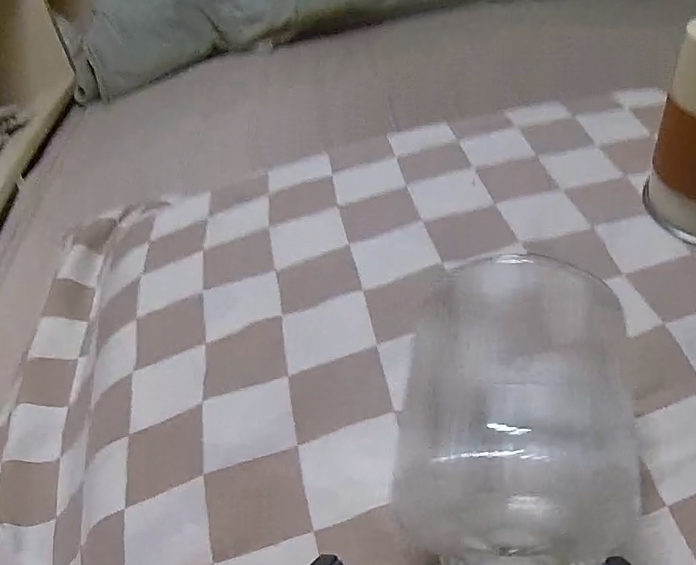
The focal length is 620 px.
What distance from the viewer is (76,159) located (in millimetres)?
698

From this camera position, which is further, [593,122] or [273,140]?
[273,140]

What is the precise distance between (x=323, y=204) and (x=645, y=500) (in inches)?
9.50

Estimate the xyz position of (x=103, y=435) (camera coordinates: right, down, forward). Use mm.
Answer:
(-118, 66, 273)

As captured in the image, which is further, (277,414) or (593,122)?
(593,122)

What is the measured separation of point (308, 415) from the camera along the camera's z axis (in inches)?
9.65

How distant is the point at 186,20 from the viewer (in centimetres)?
82.6

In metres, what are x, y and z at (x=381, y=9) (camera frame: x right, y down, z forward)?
(0.030, -0.407, 0.857)

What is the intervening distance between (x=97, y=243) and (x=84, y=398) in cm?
16.8

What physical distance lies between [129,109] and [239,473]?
69.0cm

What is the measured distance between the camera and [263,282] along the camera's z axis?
1.040 ft

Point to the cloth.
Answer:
[239,351]

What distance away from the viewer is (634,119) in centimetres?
37.5

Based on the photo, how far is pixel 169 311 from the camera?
319 mm

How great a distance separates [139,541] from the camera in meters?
0.220

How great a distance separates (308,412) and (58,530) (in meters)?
0.153

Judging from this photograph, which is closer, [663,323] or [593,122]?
[663,323]

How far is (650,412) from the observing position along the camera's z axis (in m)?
0.208
